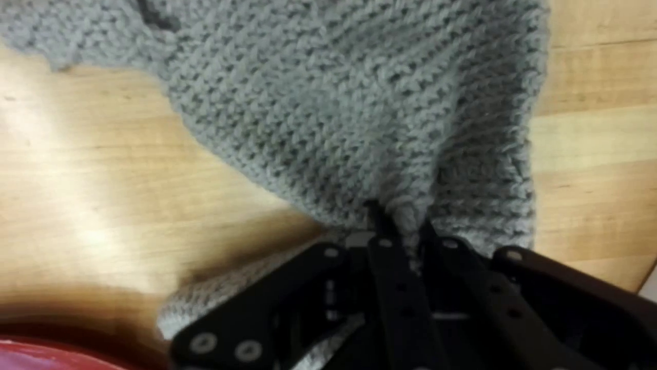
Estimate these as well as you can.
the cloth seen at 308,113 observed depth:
15.5 cm
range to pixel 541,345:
7.5 cm
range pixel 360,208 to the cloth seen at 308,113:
4.6 cm
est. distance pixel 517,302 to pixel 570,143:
11.0 cm
